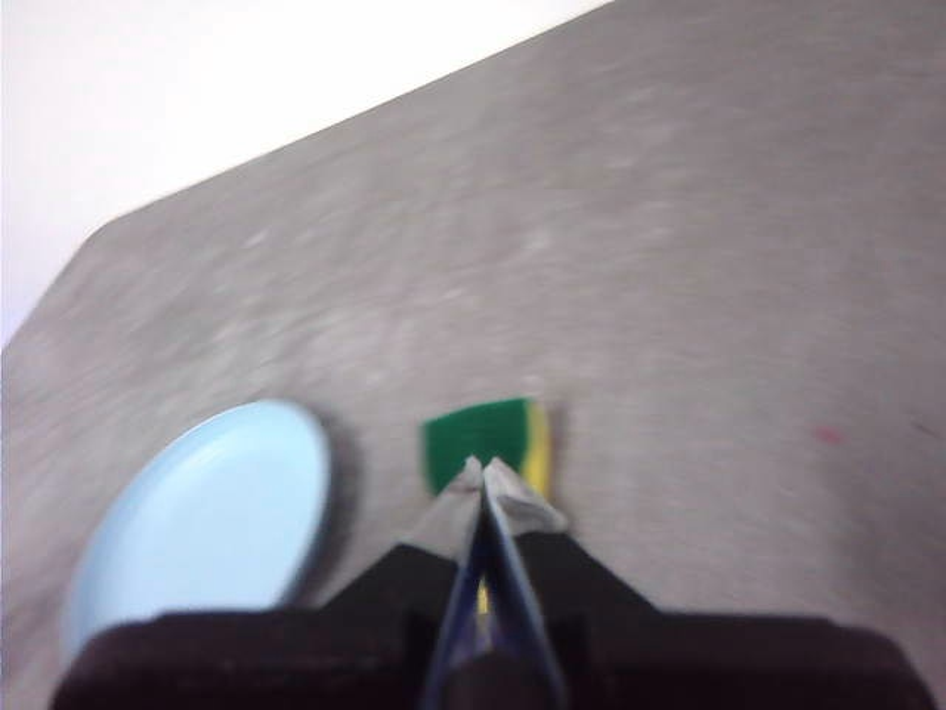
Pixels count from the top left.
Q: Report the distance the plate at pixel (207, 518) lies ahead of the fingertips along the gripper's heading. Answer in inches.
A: About 10.7 inches.
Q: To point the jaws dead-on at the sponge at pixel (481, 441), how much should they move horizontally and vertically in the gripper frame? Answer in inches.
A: 0.1 inches left, 3.8 inches down.
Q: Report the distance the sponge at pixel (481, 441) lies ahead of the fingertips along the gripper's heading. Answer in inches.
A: About 7.5 inches.
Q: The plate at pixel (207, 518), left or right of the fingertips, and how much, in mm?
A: 189 millimeters left.
